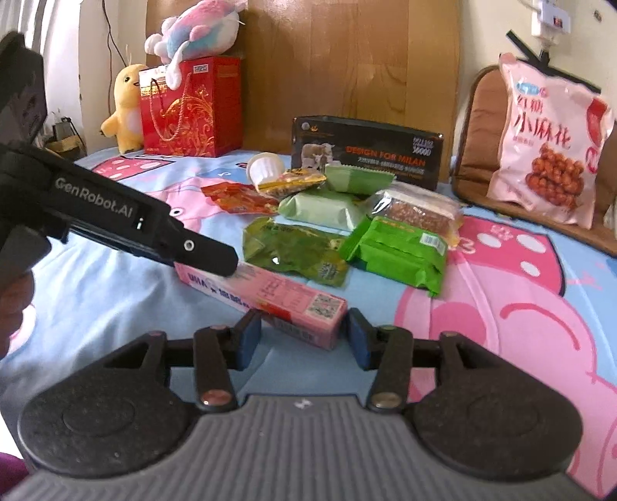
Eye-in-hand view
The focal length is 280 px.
Question: Report the depth value at the point at (x=505, y=278).
A. 42.8cm
B. 19.4cm
C. 63.6cm
D. 28.8cm
Answer: B

Question: What's the camera depth reading for the point at (x=134, y=397)?
A. 2.5cm
B. 5.0cm
Answer: B

Question: What is the depth value of the point at (x=534, y=187)?
A. 17.7cm
B. 30.8cm
Answer: B

Question: camera-to-point at (x=474, y=88) minus camera-to-point at (x=351, y=214)?
A. 17.9cm
B. 10.8cm
Answer: B

